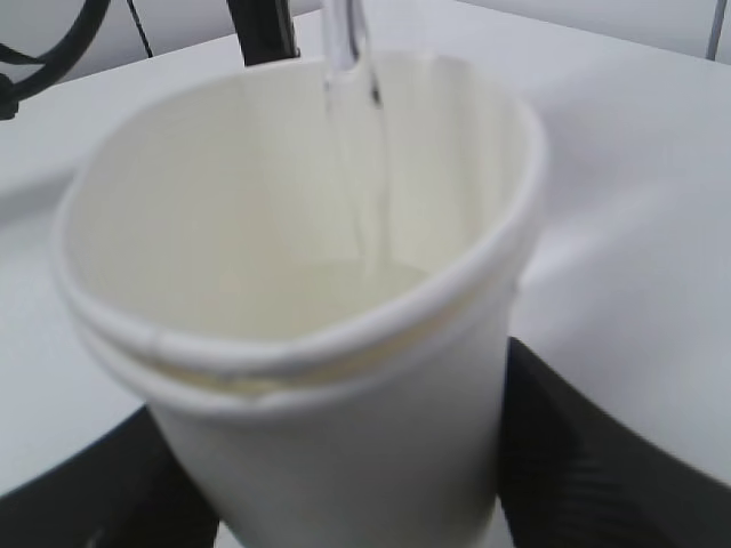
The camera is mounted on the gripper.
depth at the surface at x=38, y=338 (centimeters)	26.2
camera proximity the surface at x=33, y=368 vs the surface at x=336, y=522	surface at x=336, y=522
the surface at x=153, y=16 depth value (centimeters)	63.8
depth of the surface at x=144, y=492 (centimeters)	7.0
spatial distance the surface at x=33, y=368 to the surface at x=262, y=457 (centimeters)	21.9
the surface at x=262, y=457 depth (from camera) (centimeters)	7.2
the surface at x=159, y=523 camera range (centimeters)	7.4
